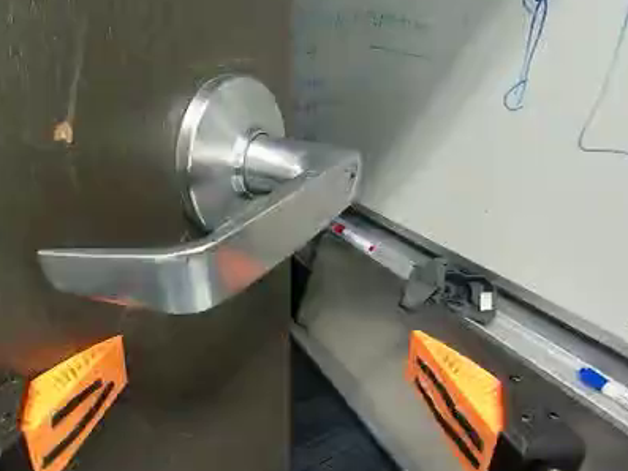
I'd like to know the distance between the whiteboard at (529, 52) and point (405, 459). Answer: 97.6 cm
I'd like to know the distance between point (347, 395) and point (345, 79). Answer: 92.7 cm
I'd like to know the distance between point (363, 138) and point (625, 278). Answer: 50.6 cm
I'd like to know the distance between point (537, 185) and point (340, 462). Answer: 88.8 cm
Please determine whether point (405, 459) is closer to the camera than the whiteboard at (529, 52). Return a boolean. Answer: false
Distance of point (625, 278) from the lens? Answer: 50.8 cm
